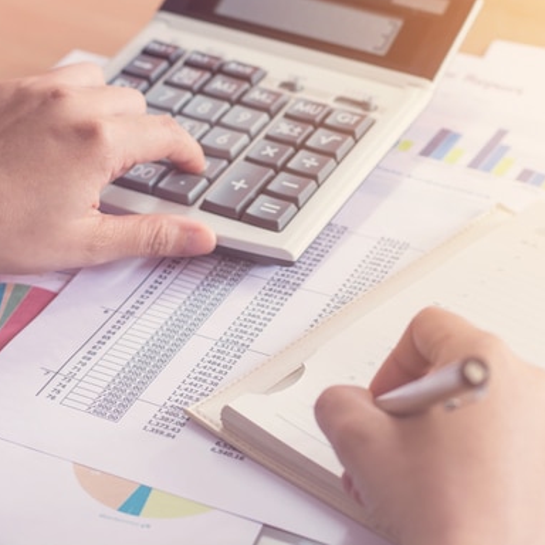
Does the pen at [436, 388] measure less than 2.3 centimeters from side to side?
Yes

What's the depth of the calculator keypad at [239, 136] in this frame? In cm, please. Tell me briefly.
The calculator keypad at [239, 136] is at a depth of 74.0 centimeters.

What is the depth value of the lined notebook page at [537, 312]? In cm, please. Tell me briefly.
The distance between the lens and the lined notebook page at [537, 312] is 66.2 centimeters.

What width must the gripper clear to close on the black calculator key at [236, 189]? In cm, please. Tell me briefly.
In reality, the black calculator key at [236, 189] is 1.6 centimeters wide.

